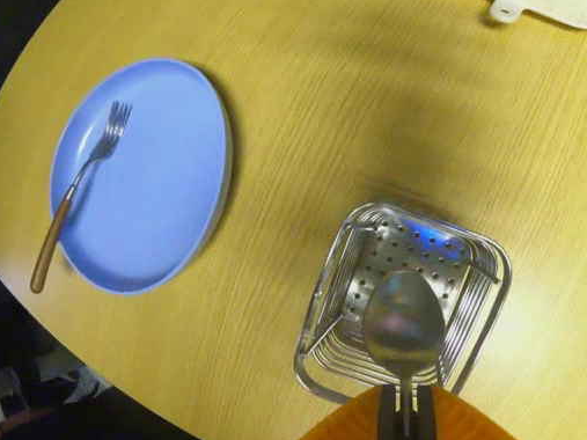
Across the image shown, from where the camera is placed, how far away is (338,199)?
10.30 inches

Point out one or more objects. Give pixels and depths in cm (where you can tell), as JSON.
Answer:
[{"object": "wire cutlery holder", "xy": [442, 250]}, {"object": "counter", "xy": [380, 114], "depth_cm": 25.4}, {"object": "blue plate", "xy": [164, 193], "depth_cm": 30.7}, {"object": "fork", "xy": [105, 145], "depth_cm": 33.3}]

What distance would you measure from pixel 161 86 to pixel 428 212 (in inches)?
10.28

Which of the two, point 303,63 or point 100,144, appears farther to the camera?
point 100,144

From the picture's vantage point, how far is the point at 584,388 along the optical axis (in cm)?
19.1

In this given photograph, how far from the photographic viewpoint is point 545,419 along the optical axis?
20.1cm

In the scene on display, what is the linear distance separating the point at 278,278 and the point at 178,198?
0.11 m

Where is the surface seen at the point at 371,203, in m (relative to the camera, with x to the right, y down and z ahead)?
(0.051, -0.013, 0.247)

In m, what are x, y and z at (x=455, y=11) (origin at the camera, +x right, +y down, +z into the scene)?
(0.110, -0.194, 0.238)

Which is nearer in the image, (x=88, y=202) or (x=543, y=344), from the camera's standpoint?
(x=543, y=344)

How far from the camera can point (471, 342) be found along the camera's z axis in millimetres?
227

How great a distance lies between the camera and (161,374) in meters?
0.32

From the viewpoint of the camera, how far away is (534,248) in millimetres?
212

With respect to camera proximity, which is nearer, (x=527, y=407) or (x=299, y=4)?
(x=527, y=407)

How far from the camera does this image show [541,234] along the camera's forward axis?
211 millimetres

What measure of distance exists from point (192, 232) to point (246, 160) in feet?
0.24

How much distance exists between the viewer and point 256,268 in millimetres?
283

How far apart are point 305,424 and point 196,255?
0.578 ft
